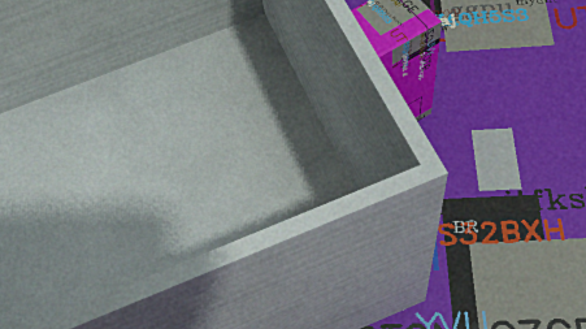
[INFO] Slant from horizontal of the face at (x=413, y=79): 90°
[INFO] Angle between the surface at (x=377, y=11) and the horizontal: 0°
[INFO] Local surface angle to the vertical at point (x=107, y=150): 90°
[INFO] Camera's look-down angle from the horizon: 58°
